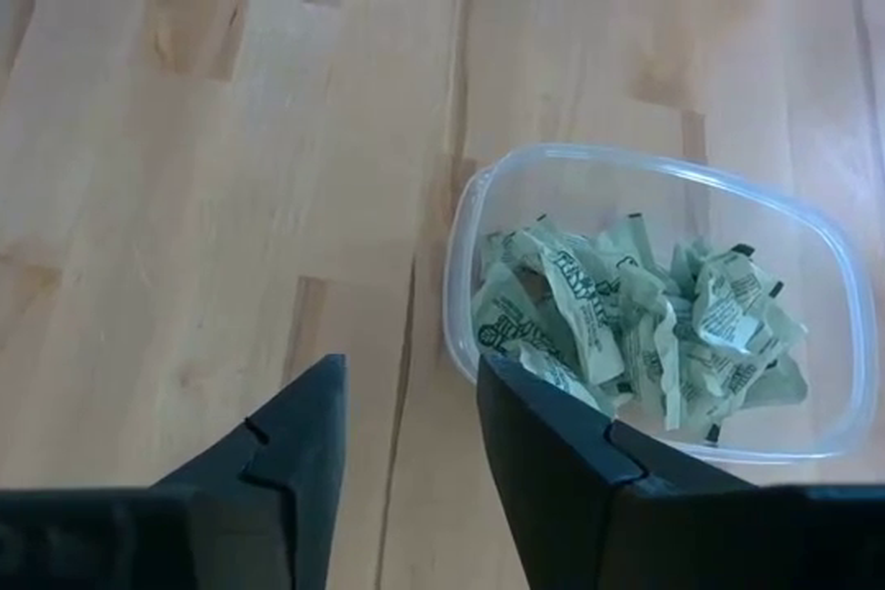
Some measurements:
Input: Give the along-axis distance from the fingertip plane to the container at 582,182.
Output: about 14.1 cm
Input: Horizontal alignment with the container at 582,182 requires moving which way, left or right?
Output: right
